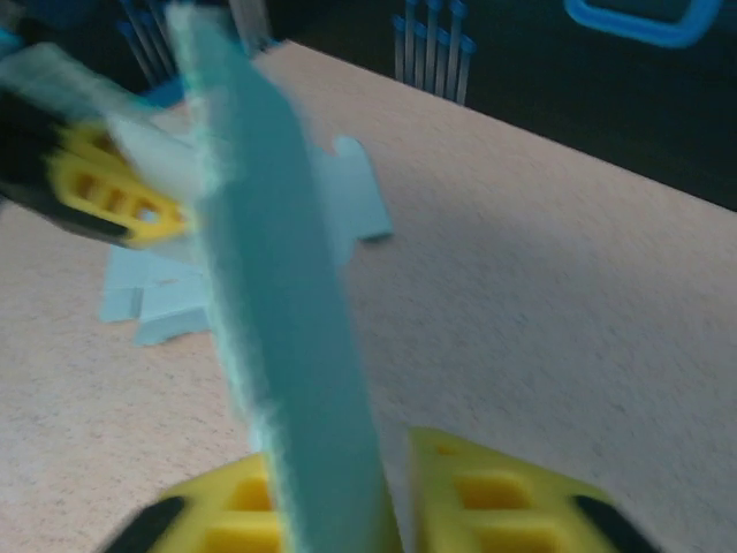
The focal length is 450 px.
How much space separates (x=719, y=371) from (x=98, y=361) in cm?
56.3

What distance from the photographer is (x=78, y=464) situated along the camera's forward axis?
0.37 metres

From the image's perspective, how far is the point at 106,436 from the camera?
38.6 cm

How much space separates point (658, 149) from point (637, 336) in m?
0.23

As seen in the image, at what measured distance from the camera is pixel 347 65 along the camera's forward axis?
72.2 cm

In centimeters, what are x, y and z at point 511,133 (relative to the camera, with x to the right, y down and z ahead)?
(18.7, -19.5, 59.1)

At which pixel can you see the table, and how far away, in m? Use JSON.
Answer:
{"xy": [115, 375], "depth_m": 0.421}

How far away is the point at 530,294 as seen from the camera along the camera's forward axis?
17.41 inches

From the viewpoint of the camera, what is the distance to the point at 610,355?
0.40 metres

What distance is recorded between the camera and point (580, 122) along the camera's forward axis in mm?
534

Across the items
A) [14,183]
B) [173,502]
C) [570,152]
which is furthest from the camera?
[570,152]

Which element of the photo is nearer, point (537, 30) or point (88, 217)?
point (88, 217)

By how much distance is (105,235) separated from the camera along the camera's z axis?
179 mm

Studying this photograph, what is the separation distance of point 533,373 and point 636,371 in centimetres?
8.8

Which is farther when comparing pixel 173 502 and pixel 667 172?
pixel 667 172

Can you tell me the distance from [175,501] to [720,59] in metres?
0.54

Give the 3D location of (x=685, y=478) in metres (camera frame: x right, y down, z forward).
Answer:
(0.238, 0.149, 0.336)

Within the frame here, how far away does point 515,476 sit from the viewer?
6.9cm
